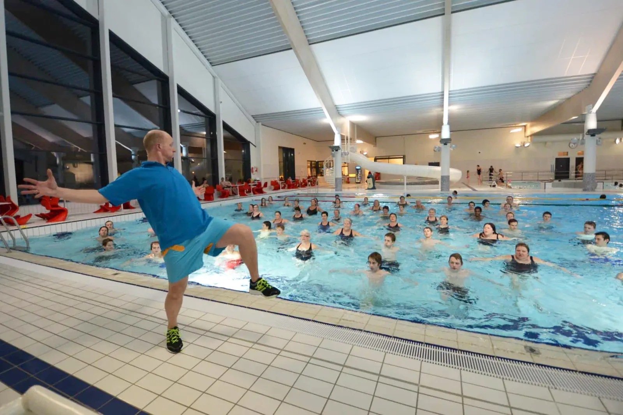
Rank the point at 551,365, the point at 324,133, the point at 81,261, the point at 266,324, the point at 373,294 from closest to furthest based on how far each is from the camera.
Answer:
1. the point at 551,365
2. the point at 266,324
3. the point at 373,294
4. the point at 81,261
5. the point at 324,133

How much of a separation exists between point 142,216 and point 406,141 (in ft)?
69.8

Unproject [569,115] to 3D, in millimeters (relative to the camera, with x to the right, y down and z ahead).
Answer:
(11777, -4222, 14711)

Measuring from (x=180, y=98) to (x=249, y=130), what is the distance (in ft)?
16.5

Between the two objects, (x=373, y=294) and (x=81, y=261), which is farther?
(x=81, y=261)

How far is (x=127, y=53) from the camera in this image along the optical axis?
1182cm

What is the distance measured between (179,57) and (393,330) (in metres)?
14.6

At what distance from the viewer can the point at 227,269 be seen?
506 centimetres

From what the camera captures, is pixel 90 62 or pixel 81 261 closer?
pixel 81 261

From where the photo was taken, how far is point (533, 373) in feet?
5.78

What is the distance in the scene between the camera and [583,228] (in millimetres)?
7645

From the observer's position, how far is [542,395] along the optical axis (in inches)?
61.6

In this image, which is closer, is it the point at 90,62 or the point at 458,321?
the point at 458,321

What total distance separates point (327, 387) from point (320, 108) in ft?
53.3

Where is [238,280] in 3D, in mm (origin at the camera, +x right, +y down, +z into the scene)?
(-1041, 1046, 4594)

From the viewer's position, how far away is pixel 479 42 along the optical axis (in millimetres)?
11086

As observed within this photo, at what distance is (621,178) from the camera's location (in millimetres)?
20219

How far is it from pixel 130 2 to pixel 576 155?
87.2 feet

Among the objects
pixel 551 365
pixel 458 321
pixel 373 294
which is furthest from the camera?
pixel 373 294

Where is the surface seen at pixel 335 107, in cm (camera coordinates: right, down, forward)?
(122, -508, 1638)

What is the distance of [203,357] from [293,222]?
23.0 feet

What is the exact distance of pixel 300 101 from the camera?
16.2 m

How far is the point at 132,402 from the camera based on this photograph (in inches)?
63.9
